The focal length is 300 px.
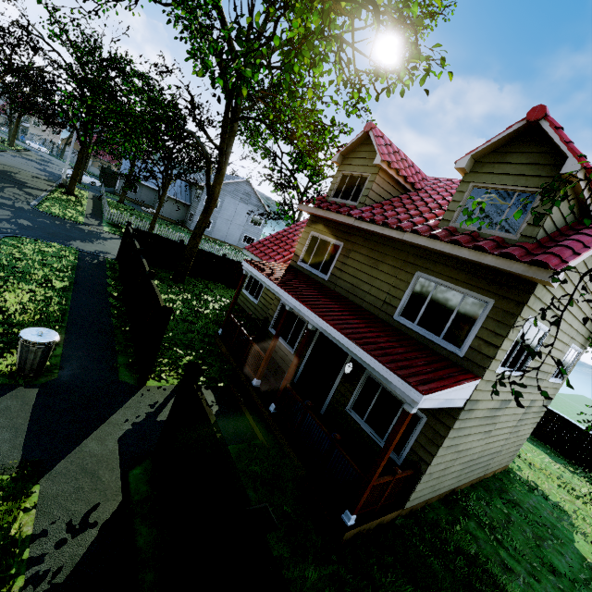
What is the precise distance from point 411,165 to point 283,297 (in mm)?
7116

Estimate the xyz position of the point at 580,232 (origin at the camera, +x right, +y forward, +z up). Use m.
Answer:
(5.88, 6.12, 1.31)

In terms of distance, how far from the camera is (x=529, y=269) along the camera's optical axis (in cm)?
554

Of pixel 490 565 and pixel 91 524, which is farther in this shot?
pixel 490 565

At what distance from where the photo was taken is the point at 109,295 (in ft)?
39.4

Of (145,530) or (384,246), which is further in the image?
(384,246)

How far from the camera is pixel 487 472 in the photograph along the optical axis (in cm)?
1000

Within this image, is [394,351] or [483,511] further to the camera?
[483,511]

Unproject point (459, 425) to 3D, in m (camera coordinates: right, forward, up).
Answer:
(3.63, 6.58, -2.89)

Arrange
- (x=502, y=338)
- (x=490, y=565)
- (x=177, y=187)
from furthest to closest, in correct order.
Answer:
1. (x=177, y=187)
2. (x=490, y=565)
3. (x=502, y=338)

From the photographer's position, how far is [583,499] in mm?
12141

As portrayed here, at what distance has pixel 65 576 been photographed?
3.79 metres

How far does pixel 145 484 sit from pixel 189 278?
14847 millimetres

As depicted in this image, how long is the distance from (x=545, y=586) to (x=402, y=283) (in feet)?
25.2

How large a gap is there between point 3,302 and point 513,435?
655 inches

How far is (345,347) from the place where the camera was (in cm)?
659

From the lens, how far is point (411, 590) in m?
5.27

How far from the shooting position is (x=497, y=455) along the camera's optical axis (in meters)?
9.82

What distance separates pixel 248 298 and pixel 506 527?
1316 cm

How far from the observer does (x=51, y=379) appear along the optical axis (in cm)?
671

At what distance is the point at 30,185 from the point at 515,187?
35.2 m

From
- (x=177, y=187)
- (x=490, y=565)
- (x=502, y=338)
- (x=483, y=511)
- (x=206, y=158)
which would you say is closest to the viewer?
(x=502, y=338)

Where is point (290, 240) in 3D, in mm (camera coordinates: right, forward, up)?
(-272, 15844, 2995)
